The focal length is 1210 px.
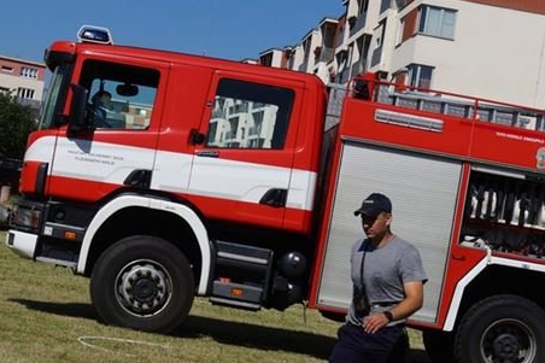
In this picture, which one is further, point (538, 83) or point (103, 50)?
point (538, 83)

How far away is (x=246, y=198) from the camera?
43.8 feet

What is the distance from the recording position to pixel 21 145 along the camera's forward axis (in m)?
79.2

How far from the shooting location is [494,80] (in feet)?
184

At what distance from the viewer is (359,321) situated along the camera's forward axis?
754 centimetres

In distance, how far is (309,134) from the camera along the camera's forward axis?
44.0 feet

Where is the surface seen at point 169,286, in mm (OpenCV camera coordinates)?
(-1155, 1176, 13573)

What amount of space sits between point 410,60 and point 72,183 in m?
44.4

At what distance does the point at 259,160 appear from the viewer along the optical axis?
43.9 ft

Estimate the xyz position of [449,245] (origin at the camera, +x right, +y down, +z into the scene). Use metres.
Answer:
(1.93, 0.70, 13.14)

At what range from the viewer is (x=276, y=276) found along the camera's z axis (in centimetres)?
1356

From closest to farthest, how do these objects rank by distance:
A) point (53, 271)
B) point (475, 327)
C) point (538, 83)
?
point (475, 327) → point (53, 271) → point (538, 83)

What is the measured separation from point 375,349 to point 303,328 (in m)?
11.2

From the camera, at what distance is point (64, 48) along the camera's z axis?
1372 centimetres

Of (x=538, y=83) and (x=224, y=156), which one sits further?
(x=538, y=83)

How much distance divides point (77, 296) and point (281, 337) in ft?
10.9

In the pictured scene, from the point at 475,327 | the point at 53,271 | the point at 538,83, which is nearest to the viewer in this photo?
the point at 475,327

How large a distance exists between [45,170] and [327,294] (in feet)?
11.3

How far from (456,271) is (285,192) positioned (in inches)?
81.5

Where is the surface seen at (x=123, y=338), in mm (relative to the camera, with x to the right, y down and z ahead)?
(-1592, 1677, 12961)

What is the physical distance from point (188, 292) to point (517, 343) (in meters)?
3.72

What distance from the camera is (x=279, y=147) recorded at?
13.4m

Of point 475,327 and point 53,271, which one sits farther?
point 53,271
